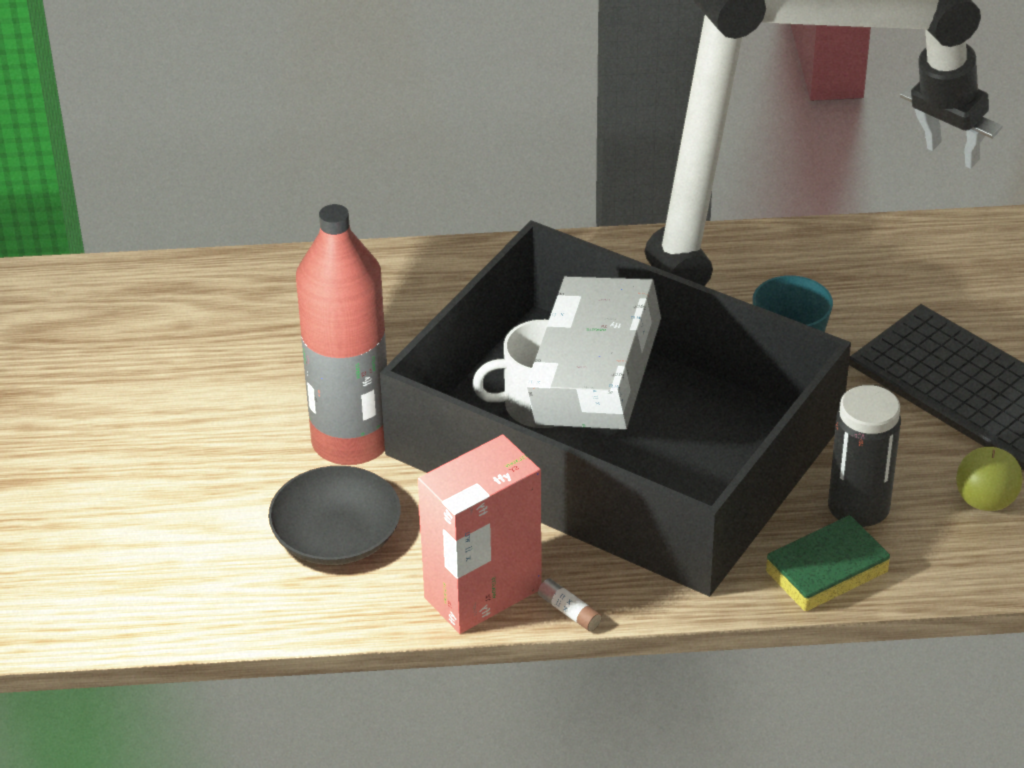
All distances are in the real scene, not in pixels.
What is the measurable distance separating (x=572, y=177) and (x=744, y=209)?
0.325 m

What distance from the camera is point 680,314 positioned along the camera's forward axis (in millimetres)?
2761

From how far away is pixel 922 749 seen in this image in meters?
3.599

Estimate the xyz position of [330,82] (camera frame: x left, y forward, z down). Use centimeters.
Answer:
(35.0, 483.2, -58.2)

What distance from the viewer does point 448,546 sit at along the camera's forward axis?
2446 mm

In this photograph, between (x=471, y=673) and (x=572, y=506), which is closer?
(x=572, y=506)

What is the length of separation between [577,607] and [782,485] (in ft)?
0.893

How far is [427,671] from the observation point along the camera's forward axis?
3.721m

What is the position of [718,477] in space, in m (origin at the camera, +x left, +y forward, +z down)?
(-0.220, 2.673, 0.100)

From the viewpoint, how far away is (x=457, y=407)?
8.505 ft

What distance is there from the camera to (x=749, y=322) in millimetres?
2710

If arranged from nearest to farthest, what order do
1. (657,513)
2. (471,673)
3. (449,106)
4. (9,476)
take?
1. (657,513)
2. (9,476)
3. (471,673)
4. (449,106)

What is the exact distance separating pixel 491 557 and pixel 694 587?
0.224 m

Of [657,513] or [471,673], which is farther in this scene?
[471,673]

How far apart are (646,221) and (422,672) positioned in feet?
3.402

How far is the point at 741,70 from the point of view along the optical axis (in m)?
4.844

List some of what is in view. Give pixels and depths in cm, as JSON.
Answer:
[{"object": "sponge", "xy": [827, 563], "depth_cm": 254.7}, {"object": "jar", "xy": [864, 455], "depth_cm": 254.3}]

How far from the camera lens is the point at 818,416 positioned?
264.9 centimetres
